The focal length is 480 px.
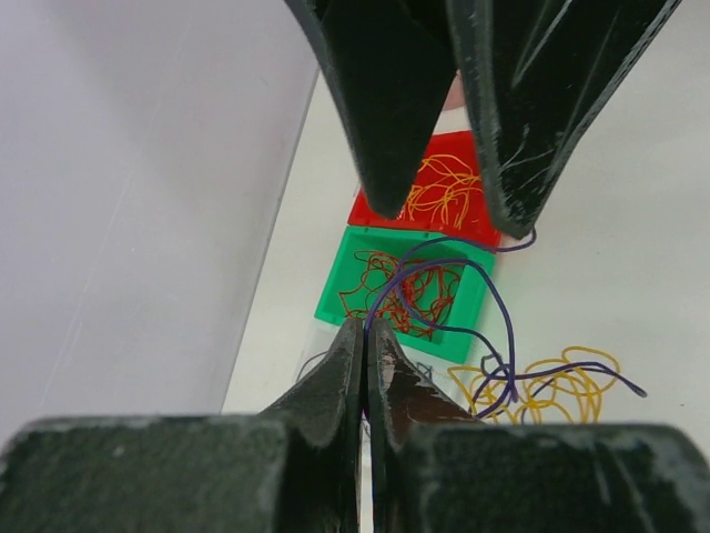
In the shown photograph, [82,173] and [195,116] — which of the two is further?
[195,116]

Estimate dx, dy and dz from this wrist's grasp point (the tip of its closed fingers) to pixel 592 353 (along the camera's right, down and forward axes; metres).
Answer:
(0.215, 0.061, 0.281)

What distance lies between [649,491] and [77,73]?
2.508 feet

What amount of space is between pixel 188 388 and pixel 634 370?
0.602 m

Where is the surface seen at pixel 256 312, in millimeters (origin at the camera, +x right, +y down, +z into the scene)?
(-157, 74, 778)

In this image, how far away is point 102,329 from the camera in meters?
0.649

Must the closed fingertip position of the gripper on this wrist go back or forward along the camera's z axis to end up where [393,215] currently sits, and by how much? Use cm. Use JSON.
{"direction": "forward", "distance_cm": 3.8}

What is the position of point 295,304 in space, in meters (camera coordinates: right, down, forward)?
(-0.088, 0.057, 0.722)

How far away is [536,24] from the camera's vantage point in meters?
0.107

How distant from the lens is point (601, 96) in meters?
0.118

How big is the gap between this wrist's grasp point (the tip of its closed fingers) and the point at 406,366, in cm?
4.8

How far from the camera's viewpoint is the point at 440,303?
54.5cm

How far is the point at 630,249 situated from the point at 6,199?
0.686 meters

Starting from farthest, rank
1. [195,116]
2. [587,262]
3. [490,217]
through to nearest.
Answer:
[195,116] → [587,262] → [490,217]

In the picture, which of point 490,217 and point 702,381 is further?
point 702,381

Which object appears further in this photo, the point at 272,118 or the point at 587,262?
the point at 272,118

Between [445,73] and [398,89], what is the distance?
0.90 inches

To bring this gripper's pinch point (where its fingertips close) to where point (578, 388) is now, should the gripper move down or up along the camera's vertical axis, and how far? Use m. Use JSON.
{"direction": "down", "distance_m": 0.092}

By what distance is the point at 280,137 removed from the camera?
88.4 centimetres

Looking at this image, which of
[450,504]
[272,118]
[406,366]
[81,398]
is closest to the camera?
[450,504]

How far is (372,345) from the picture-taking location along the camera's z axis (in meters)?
0.116

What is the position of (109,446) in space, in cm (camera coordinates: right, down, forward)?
(-1.7, 1.2, 3.3)

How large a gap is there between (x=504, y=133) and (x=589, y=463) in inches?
3.71

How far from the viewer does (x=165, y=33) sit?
0.727 meters

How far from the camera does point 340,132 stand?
805 millimetres

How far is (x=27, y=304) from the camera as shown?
23.12 inches

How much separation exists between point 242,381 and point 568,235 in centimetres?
51.1
